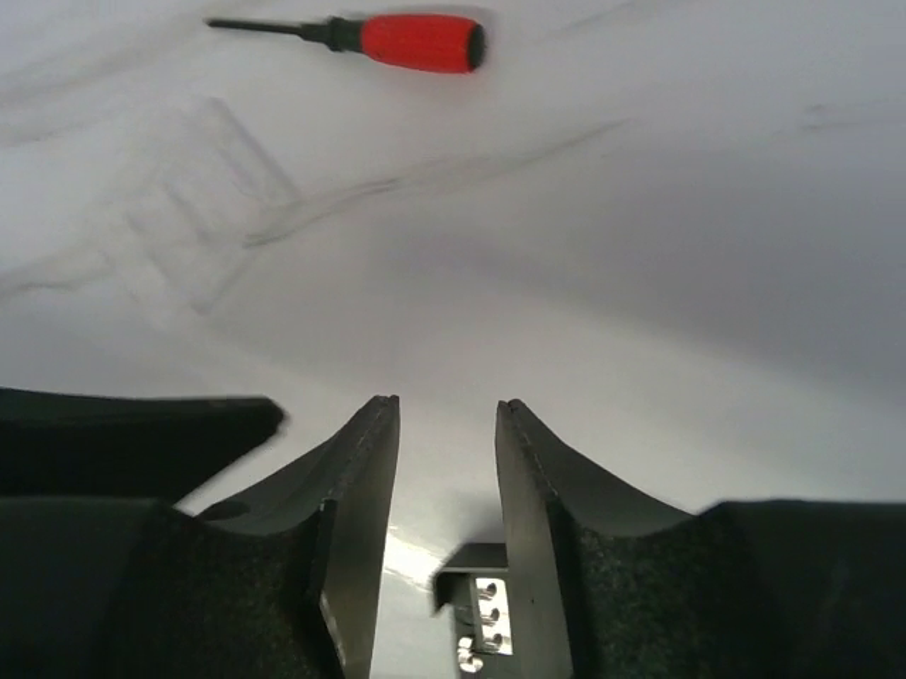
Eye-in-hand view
Query: the red-handled screwdriver seen at x=439, y=43 less than 40 centimetres from the end effector fingertips
Result: yes
